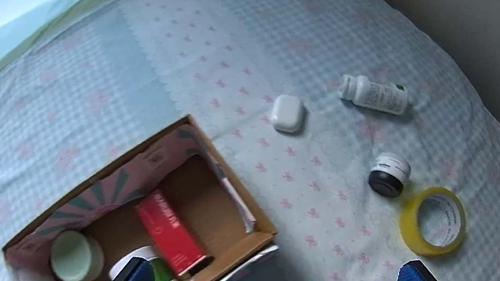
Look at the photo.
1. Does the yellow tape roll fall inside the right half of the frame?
yes
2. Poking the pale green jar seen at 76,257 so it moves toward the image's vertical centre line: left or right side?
left
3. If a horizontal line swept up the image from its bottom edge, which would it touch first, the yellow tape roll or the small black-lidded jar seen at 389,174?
the yellow tape roll
